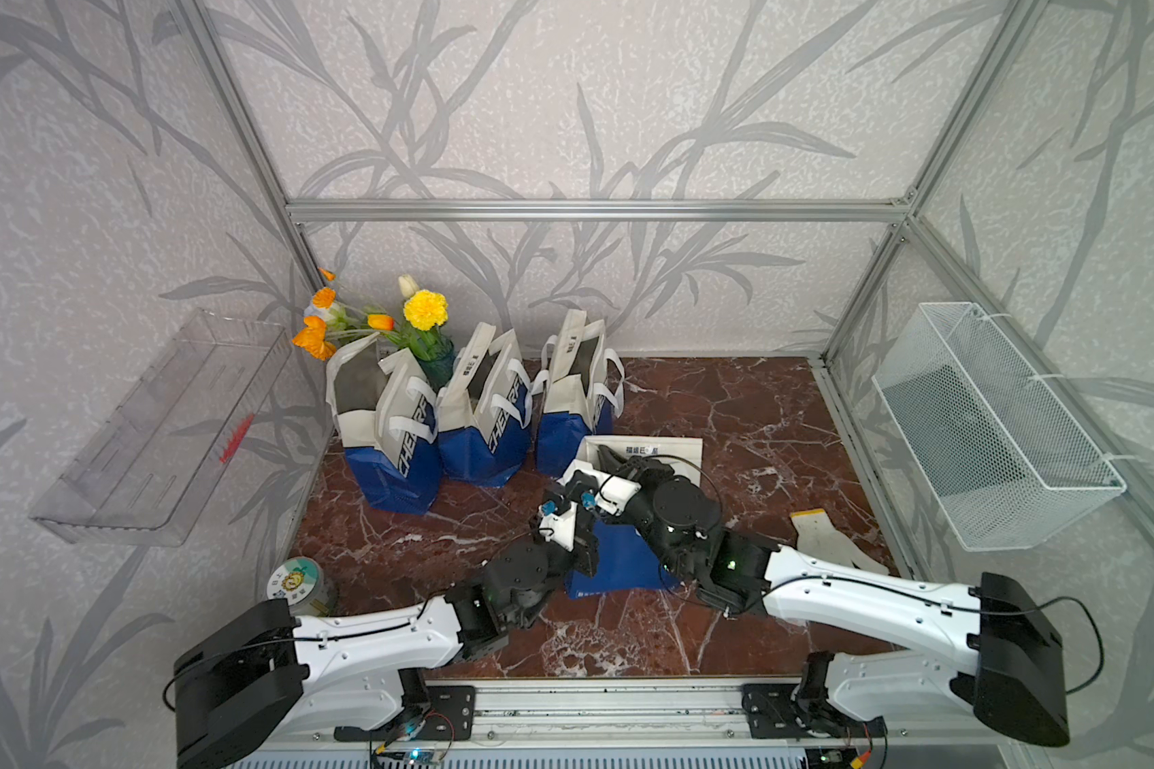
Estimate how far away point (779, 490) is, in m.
1.00
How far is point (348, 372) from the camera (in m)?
0.85
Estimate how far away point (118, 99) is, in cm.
63.3
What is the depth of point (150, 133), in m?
0.68
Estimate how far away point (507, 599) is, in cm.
57.9
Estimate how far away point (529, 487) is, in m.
1.00
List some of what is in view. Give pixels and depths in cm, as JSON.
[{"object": "blue glass vase", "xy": [436, 352], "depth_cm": 99.6}, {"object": "artificial flower bouquet", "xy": [328, 324], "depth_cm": 92.8}]
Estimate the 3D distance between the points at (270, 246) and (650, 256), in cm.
75.0
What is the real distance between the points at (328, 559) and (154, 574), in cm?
25.9
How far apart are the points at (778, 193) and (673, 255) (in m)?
0.23
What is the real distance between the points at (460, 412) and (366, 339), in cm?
20.6
